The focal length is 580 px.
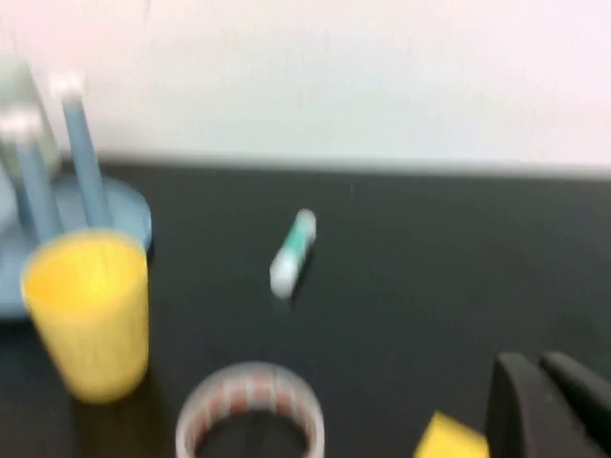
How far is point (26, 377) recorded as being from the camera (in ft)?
1.446

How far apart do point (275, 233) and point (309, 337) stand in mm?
139

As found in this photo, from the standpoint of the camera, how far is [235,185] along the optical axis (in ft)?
2.080

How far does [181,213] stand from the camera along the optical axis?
593 millimetres

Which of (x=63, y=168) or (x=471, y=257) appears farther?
(x=63, y=168)

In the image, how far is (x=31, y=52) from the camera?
62.8 cm

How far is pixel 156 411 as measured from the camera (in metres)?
0.410

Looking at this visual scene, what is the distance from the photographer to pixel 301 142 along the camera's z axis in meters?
0.671

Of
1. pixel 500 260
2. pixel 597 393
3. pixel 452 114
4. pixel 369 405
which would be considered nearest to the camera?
pixel 597 393

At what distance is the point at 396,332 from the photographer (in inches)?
18.48

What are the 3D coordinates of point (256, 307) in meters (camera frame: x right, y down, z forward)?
(-0.035, 0.061, 0.490)

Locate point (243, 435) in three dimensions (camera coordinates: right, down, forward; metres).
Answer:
(-0.037, 0.135, 0.392)

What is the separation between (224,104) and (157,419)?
0.368 m

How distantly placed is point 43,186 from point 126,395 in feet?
0.597

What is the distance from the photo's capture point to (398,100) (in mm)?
632

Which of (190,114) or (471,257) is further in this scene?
(190,114)

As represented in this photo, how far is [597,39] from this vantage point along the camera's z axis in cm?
58.0

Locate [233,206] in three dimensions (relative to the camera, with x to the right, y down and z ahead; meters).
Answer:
(-0.068, -0.031, 0.603)

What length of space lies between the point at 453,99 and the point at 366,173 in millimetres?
123

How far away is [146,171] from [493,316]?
0.400 m

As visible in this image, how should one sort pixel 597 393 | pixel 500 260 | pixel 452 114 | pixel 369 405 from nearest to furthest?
pixel 597 393 < pixel 369 405 < pixel 500 260 < pixel 452 114

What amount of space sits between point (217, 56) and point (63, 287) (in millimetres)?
316
